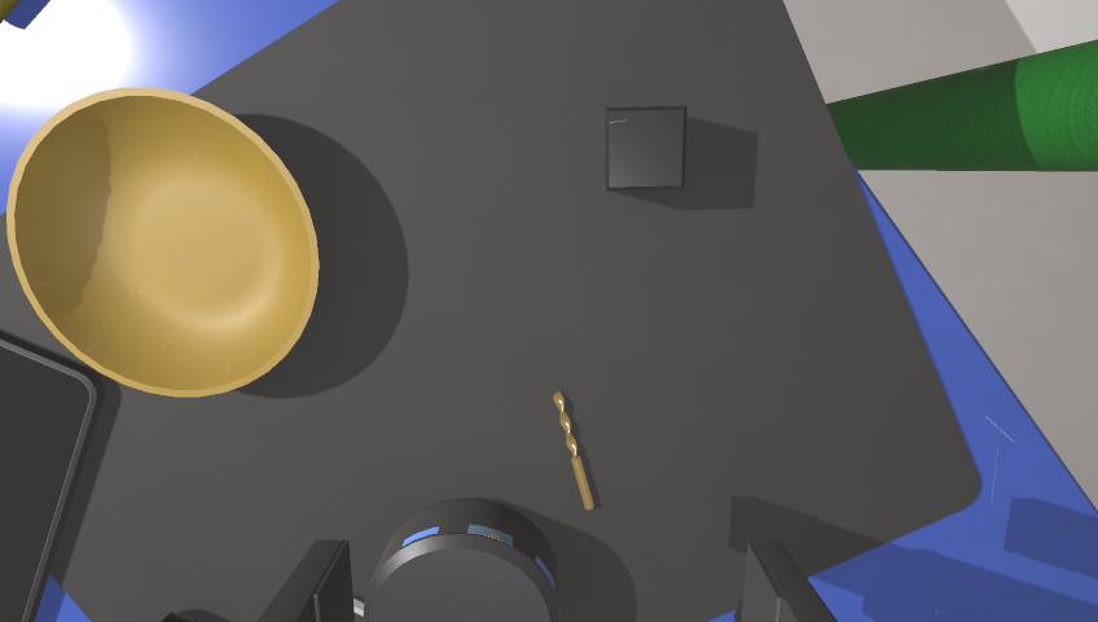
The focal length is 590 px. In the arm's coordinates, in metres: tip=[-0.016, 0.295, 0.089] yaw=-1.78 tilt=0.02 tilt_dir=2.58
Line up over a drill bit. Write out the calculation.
Drill bit: pixel (575, 455)
Going straight down, the gripper lands at: (551, 407)
Error right in the picture ≈ 0.012 m
Error up in the picture ≈ -0.021 m
Picture right, in the arm's axes = (cos(yaw), sin(yaw)) = (cos(-1.78), sin(-1.78)) = (-0.208, -0.978)
Picture up, in the arm's axes = (-sin(yaw), cos(yaw)) = (0.978, -0.208)
Move = error right · picture right + error up · picture up = 0.012 · (-0.208, -0.978) + (-0.021) · (0.978, -0.208) = (-0.023, -0.007) m
Target = tip + move = (-0.016, 0.295) + (-0.023, -0.007) = (-0.039, 0.288) m
Length of the move = √((-0.023)² + (-0.007)²) = 0.024 m
Lined up to begin with (within 0.02 m)? 0.024 ≥ 0.02, so no
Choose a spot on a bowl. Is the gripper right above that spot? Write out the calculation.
Bowl: pixel (162, 241)
Going straight down, the gripper lands at: (551, 407)
Error right in the picture ≈ -0.162 m
Error up in the picture ≈ 0.073 m
Picture right, in the arm's axes = (cos(yaw), sin(yaw)) = (cos(-1.78), sin(-1.78)) = (-0.208, -0.978)
Picture up, in the arm's axes = (-sin(yaw), cos(yaw)) = (0.978, -0.208)
Move = error right · picture right + error up · picture up = -0.162 · (-0.208, -0.978) + 0.073 · (0.978, -0.208) = (0.105, 0.143) m
Target = tip + move = (-0.016, 0.295) + (0.105, 0.143) = (0.089, 0.438) m
Length of the move = √(0.105² + 0.143²) = 0.177 m
Lined up (within 0.02 m)? 0.177 ≥ 0.02, so no
